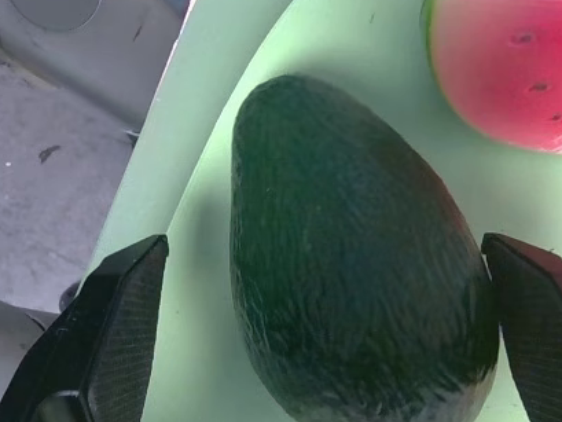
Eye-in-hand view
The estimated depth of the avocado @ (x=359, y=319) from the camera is 4.1 inches.
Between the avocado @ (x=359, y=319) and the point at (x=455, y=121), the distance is 3.5 inches.
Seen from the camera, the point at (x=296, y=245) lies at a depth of 4.4 inches.
